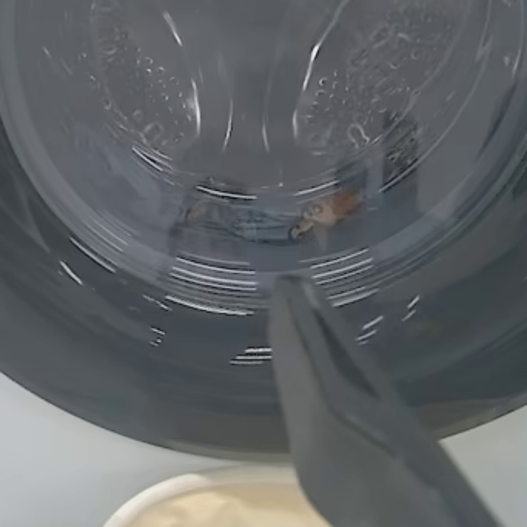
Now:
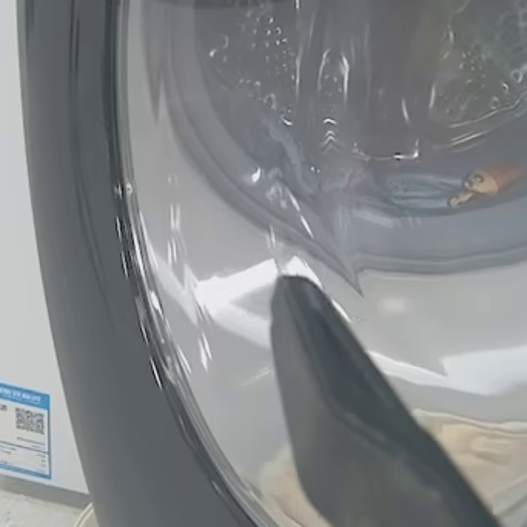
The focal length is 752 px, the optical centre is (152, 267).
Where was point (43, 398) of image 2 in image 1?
out of view
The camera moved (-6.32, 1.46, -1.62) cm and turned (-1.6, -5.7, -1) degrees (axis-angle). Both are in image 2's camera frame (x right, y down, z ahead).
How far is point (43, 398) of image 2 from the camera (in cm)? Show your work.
Same point in image 1: out of view, so can't triangulate
Estimated depth: about 66.8 cm
